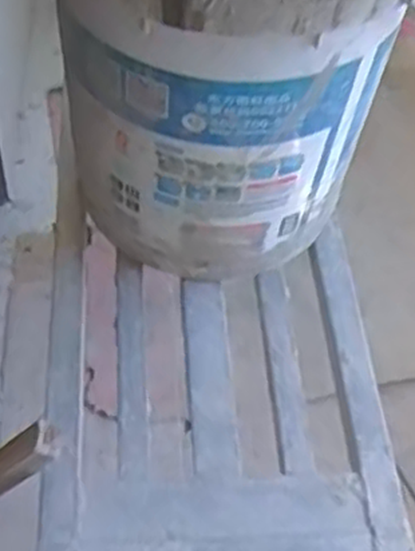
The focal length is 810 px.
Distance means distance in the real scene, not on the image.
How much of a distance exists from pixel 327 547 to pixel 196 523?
3.94 inches

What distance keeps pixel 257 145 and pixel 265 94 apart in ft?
0.165

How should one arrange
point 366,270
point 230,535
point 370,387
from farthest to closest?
1. point 366,270
2. point 370,387
3. point 230,535

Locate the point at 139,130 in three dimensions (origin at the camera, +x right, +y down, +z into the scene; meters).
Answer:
(-0.052, -0.113, 0.621)

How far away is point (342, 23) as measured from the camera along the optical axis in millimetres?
507

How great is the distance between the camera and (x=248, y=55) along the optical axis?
526mm

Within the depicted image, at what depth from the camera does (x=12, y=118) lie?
5.524 ft

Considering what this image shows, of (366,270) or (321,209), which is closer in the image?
(321,209)

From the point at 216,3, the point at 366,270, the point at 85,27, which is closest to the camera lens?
the point at 216,3

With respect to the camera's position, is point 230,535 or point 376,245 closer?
point 230,535

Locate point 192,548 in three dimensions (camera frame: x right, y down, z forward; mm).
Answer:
(-12, 204, 633)

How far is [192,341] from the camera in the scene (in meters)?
0.737

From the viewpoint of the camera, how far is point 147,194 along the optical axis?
679 mm

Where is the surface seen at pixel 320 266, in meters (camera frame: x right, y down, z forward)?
(0.107, -0.009, 0.781)

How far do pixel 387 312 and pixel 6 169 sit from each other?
0.802 m

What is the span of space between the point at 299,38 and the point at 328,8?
0.029 metres

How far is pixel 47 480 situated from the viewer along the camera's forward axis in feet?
2.078

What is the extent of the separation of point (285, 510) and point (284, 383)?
11.0 centimetres

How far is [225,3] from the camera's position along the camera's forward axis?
0.481 metres

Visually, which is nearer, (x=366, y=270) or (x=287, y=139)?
(x=287, y=139)

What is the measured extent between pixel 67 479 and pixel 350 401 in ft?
0.798

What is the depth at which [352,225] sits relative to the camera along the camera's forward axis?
5.214 feet

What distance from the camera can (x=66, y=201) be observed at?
0.796 m
